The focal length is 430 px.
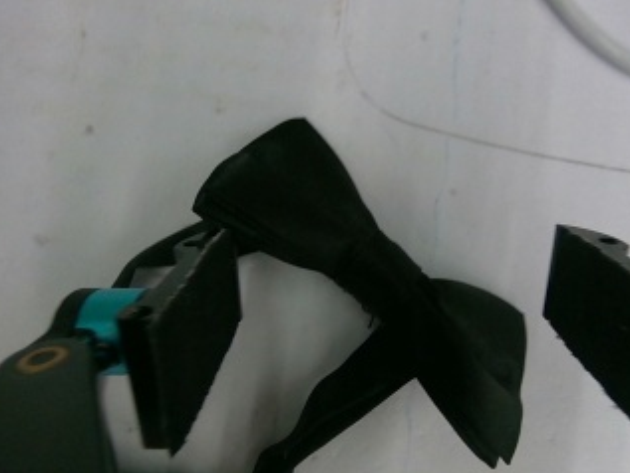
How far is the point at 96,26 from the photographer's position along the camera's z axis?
0.125 m

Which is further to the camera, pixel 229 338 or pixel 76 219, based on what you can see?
pixel 76 219

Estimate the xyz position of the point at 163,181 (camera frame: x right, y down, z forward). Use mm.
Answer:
(-42, -15, 125)

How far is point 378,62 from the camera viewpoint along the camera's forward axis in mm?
131

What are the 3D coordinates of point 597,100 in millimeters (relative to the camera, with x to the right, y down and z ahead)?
(95, -46, 137)

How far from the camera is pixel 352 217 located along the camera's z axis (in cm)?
10.7

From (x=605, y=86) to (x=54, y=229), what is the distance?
17.5cm

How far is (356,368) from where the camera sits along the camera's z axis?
119 mm

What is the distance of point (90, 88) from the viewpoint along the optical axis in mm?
124

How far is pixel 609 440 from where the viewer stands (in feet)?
0.435

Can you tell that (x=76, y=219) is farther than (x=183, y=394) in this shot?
Yes

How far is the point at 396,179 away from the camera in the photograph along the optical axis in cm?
13.0

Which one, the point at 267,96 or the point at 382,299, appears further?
the point at 267,96

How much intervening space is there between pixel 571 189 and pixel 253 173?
103 millimetres

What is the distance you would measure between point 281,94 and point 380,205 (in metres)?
0.044

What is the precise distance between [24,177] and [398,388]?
116 millimetres

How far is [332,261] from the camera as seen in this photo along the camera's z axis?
0.347 feet

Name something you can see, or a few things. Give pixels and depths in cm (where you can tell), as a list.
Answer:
- strap [324,424]: 11.4 cm
- bow tie [364,287]
